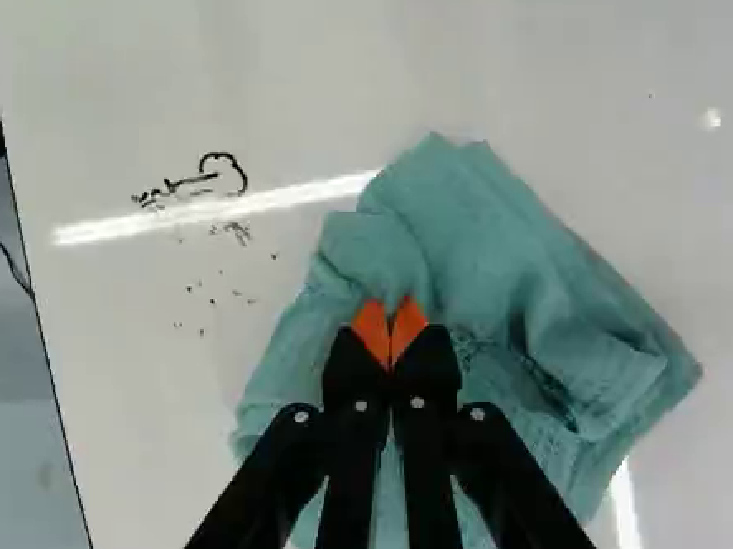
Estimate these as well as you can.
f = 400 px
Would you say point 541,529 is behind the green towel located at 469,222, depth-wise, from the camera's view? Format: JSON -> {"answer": false}
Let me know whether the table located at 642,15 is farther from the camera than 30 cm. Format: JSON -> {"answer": false}
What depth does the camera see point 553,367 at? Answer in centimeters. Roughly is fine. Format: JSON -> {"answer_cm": 19}
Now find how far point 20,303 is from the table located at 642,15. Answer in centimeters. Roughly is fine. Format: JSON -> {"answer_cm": 137}
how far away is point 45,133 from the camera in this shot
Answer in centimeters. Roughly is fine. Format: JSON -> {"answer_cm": 22}
